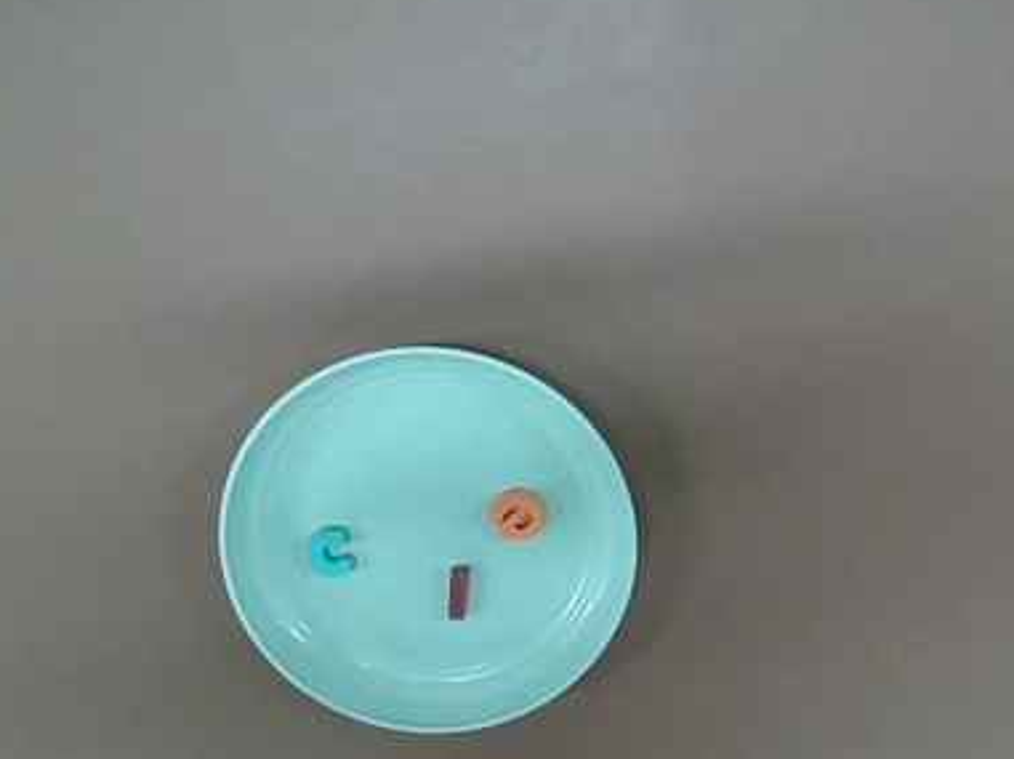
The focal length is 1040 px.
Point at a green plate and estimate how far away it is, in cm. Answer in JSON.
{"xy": [397, 443], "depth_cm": 49.7}
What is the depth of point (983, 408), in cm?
50.5
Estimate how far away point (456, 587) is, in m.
0.517
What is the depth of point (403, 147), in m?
0.464
